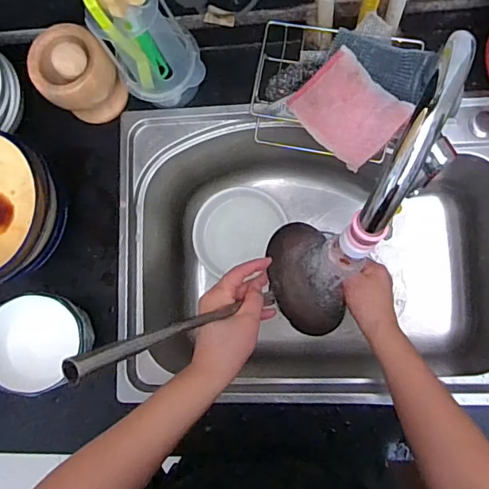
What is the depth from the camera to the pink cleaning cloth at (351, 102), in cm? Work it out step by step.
Edges: (314, 75), (386, 144)
Real span across the view ≈ 10.6 cm
Span in pixels = sqrt((386 - 314)^2 + (144 - 75)^2) = 100 px
Focal length ≈ 470 px
Depth = focal length * real span / span in pixels = 470 * 10.6 / 100 = 49.8 cm
